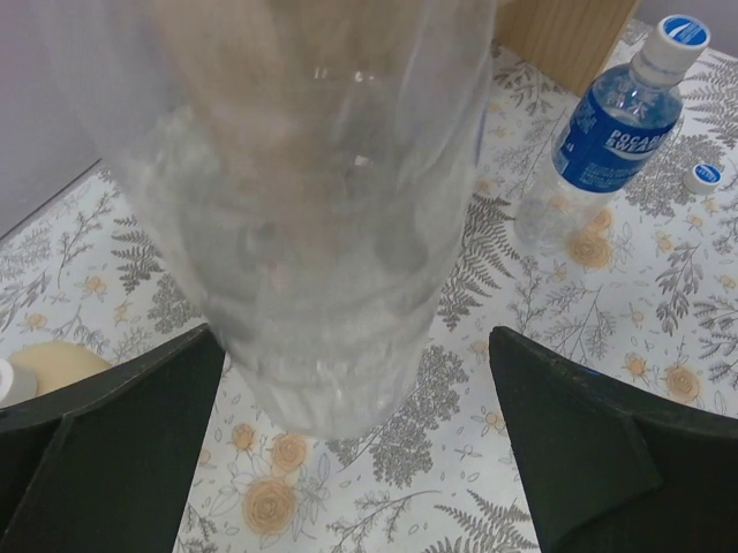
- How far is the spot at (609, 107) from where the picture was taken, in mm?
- 296 millimetres.
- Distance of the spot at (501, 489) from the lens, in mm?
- 343 millimetres.
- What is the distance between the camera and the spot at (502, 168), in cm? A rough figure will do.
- 48 centimetres.
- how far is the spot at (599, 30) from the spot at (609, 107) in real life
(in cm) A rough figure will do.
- 24 centimetres.
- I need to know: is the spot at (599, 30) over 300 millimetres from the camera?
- Yep.
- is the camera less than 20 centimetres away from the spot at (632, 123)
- Nope.
